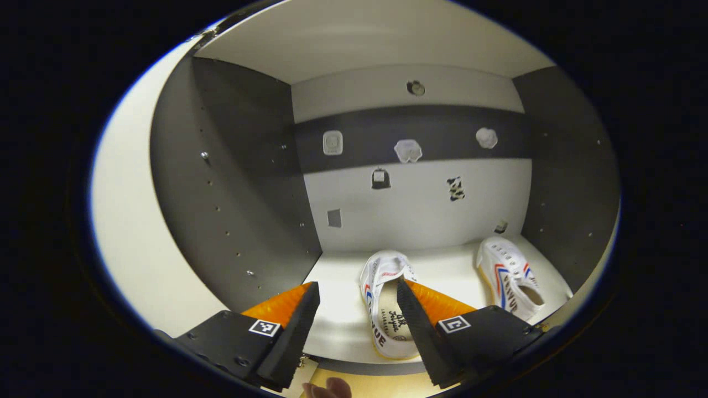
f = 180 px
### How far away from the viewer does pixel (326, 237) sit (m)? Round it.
0.37 m

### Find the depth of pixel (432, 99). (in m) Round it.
0.24 m

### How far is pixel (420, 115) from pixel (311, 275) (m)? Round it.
0.39 m

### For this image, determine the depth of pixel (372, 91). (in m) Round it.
0.25 m

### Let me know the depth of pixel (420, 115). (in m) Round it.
0.25 m

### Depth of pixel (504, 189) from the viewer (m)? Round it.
0.26 m

